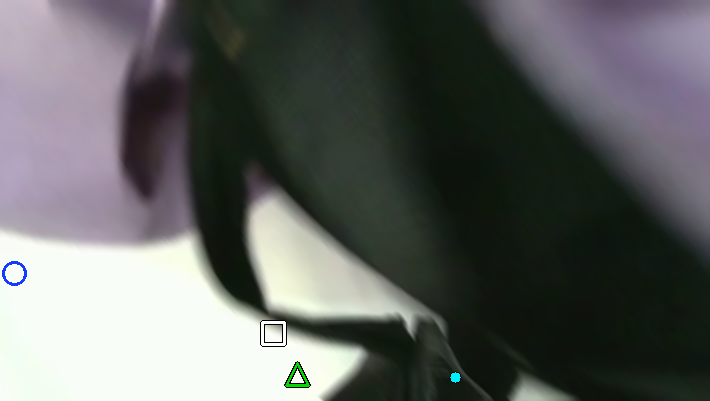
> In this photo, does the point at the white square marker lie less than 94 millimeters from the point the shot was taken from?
No.
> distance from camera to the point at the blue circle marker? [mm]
383
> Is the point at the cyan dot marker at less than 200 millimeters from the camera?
Yes.
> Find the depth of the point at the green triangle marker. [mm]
219
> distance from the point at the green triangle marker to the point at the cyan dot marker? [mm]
126
